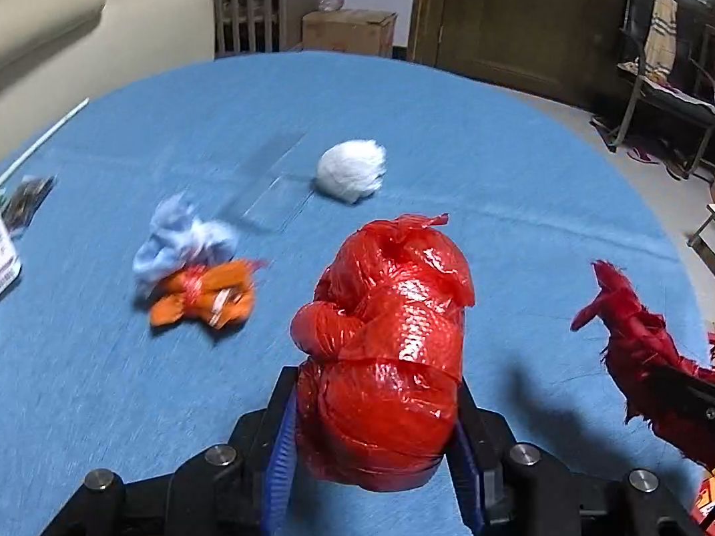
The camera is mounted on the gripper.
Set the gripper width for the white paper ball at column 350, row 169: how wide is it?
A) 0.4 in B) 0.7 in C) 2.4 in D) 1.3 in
C)

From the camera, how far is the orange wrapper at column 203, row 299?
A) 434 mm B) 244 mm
B)

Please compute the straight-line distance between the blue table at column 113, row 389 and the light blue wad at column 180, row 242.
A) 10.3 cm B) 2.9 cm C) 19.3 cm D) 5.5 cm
A)

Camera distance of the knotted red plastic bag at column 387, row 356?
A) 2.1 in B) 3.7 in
B)

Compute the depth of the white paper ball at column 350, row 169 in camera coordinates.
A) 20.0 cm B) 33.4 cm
B)

